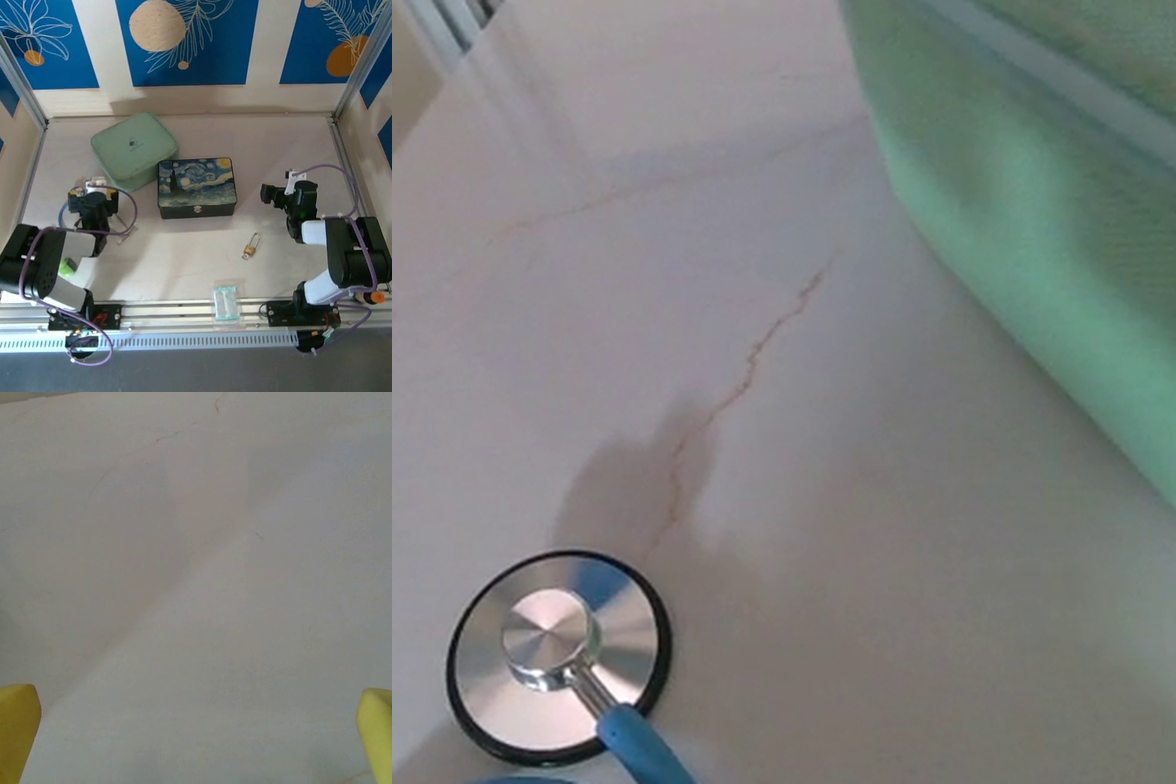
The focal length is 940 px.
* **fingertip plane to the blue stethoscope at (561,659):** 7.4 centimetres
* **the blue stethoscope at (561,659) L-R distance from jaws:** Left: 3.8 centimetres
